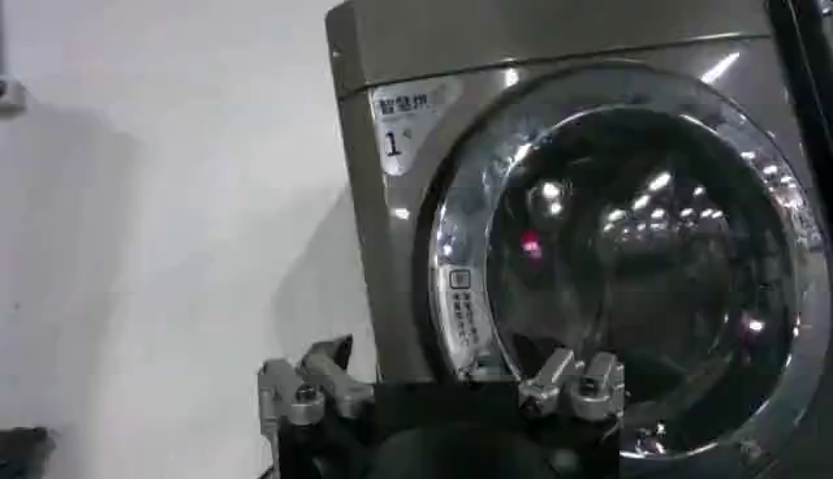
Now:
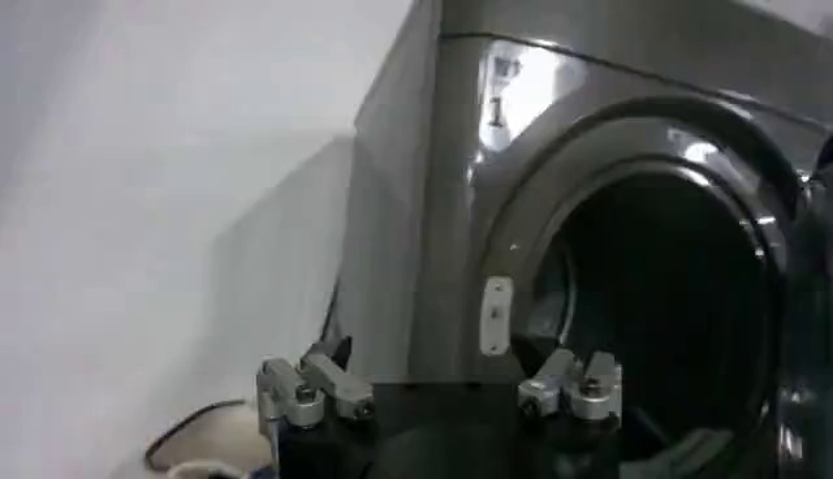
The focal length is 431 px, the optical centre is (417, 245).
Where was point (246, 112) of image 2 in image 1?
[267, 190]
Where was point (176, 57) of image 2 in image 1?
[205, 167]
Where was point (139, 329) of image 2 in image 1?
[234, 387]
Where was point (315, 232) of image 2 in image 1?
[349, 269]
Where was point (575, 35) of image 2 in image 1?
[449, 54]
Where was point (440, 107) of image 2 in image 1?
[350, 155]
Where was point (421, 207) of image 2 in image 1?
[357, 236]
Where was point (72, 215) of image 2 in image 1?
[165, 311]
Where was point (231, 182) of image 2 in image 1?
[271, 250]
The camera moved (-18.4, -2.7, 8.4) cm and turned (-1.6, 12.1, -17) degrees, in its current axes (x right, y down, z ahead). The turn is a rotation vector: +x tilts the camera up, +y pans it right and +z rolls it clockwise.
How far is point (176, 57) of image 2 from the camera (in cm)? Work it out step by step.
Match in image 1: (205, 167)
Lens distortion: small
With the camera's turn undone = (205, 167) rotated by (1.6, -12.1, 17) degrees = (117, 61)
Disparity in x = 117 - 176 = -59 px
Pixels from centre = 117 - 417 = -300 px
Depth = (focal length * move right - pixels from centre * move ahead) / disparity = (431 * (-18.4) - (-300) * 8.4) / (-59) = (-7930.4 - (-2520)) / (-59) = -5410.4 / (-59) = 91.7 cm
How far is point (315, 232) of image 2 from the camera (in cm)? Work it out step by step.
Match in image 1: (349, 269)
Lens distortion: small
With the camera's turn undone = (349, 269) rotated by (1.6, -12.1, 17) degrees = (250, 222)
Disparity in x = 250 - 315 = -65 px
Pixels from centre = 250 - 417 = -167 px
Depth = (focal length * move right - pixels from centre * move ahead) / disparity = (431 * (-18.4) - (-167) * 8.4) / (-65) = (-7930.4 - (-1402.8)) / (-65) = -6527.6 / (-65) = 100.4 cm
